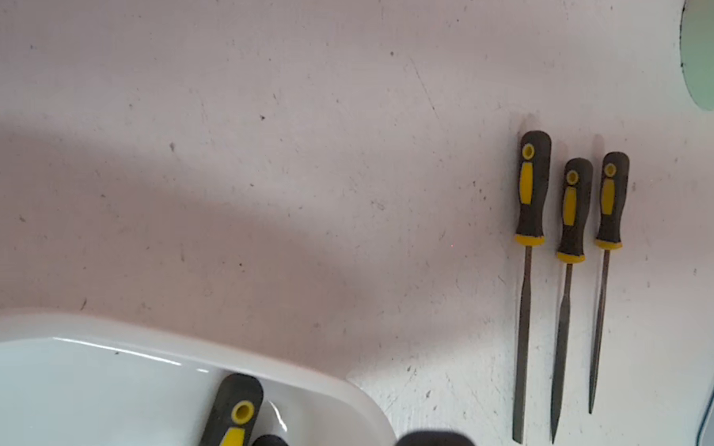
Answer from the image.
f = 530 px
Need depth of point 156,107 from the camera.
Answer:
20.3 centimeters.
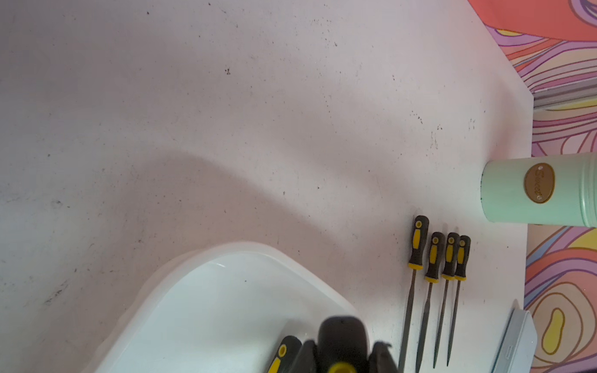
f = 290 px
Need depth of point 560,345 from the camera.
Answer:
53.2 centimeters.
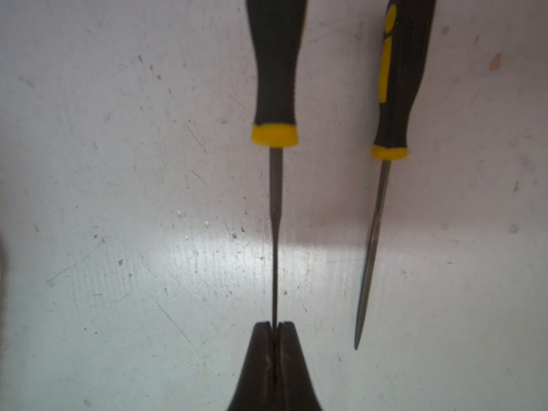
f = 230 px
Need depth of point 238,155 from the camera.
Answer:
12.2 centimeters.
